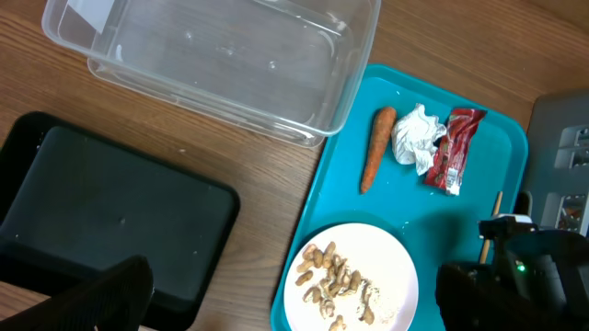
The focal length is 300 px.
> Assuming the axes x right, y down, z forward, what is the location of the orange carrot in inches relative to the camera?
[4.8, -2.6, 16.1]
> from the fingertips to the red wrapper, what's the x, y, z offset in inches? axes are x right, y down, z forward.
[8.4, -0.8, 12.8]
